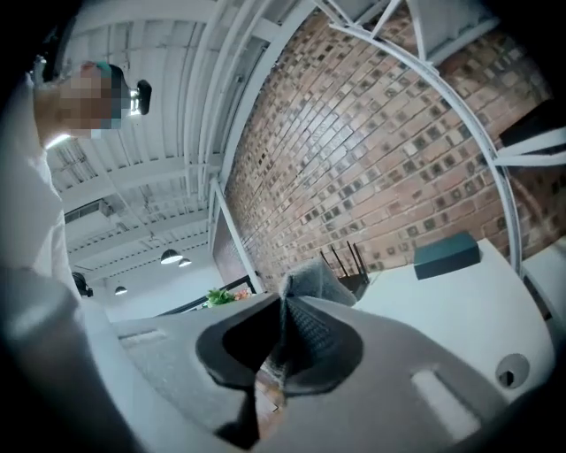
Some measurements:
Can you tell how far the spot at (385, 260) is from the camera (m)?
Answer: ~0.565 metres.
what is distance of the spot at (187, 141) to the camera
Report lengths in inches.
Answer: ~44.3 inches.
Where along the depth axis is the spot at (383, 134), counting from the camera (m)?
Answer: ~0.420 metres.
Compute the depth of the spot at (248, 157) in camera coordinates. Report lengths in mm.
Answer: ~1250 millimetres.
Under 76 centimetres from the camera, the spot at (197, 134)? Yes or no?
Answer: No.
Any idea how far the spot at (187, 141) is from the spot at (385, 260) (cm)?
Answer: ~200.5 centimetres.
